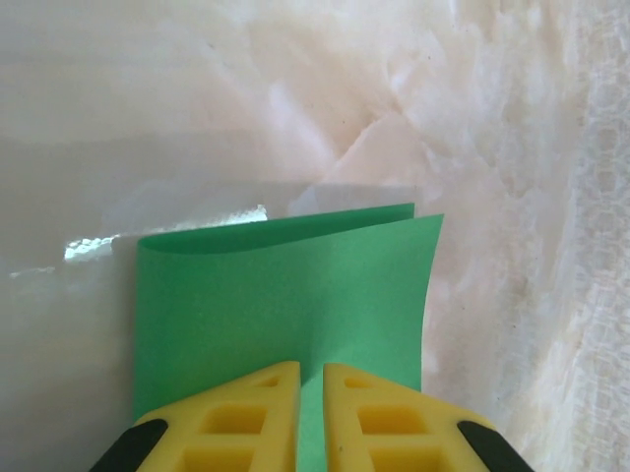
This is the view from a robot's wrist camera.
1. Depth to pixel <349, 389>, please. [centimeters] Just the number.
7.5
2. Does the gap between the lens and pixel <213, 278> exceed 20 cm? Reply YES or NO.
NO.
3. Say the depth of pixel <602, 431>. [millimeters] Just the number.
333
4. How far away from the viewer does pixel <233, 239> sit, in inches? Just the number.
3.2
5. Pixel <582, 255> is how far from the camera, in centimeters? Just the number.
25.8
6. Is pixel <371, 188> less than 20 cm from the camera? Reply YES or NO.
YES.
